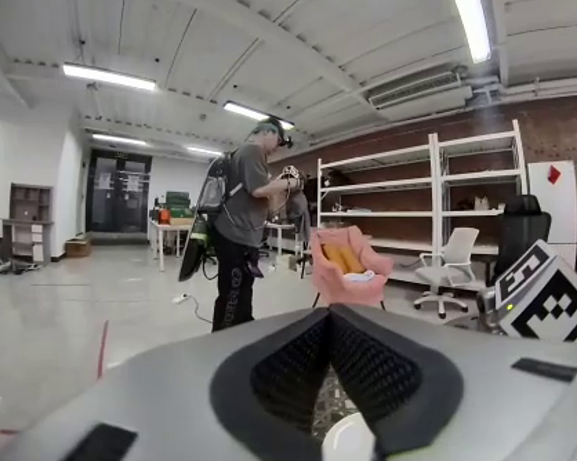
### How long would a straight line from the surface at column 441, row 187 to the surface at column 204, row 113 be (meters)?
Approx. 3.793 m

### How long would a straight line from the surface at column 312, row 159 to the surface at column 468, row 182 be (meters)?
Approx. 3.033 m

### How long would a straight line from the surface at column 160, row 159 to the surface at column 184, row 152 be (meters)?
Approx. 0.578 m

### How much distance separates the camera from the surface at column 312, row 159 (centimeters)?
Approx. 420.5 cm

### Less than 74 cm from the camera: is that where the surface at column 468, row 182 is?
No

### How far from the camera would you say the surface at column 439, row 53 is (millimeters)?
Approx. 1395 mm

